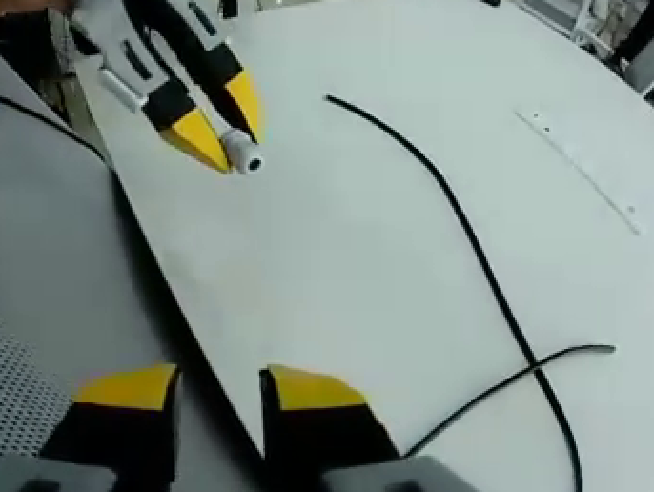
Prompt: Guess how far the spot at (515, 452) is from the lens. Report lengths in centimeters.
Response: 29.1 cm

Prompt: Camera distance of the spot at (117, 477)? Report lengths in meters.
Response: 0.059 m

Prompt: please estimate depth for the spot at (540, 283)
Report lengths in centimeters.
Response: 39.6 cm

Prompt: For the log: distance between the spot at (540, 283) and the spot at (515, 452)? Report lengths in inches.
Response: 7.1 in

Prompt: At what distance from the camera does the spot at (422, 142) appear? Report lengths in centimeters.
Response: 49.2 cm

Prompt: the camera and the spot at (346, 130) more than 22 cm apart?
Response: yes

